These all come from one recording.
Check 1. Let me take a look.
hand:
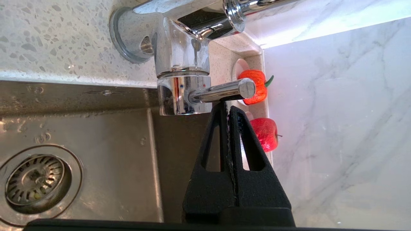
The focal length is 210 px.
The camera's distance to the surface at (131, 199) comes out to 471 millimeters.
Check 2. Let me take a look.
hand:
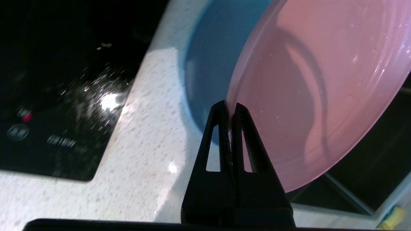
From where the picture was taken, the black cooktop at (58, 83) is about 175 millimeters away.
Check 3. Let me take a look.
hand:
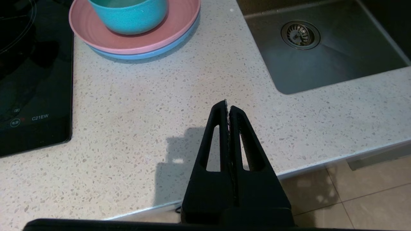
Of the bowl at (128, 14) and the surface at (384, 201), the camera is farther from the surface at (384, 201).
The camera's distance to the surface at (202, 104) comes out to 286 millimeters.
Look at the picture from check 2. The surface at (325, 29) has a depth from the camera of 146 millimeters.
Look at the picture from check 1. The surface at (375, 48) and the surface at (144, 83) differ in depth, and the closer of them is the surface at (144, 83).
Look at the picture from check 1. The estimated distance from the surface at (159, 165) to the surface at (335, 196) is 420 millimeters.
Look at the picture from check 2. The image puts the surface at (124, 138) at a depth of 218 millimeters.
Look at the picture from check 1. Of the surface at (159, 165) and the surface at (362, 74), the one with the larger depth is the surface at (159, 165).
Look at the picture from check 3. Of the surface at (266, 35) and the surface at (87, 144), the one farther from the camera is the surface at (266, 35).
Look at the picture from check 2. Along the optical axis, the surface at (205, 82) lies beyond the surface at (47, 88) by 45 millimeters.
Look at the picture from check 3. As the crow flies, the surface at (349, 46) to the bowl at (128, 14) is 628 millimeters.
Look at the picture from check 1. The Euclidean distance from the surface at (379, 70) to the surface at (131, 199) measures 591 millimeters.
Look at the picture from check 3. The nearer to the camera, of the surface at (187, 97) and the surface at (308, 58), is the surface at (187, 97).
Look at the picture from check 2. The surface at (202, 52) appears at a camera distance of 207 millimeters.
